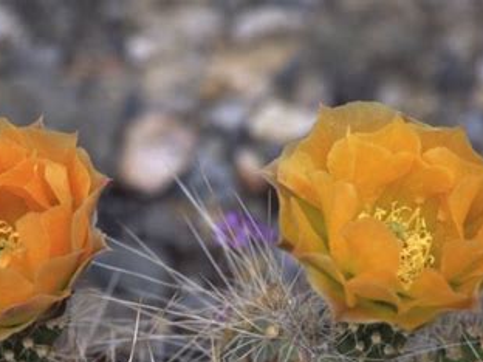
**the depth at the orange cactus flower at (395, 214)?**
0.513 metres

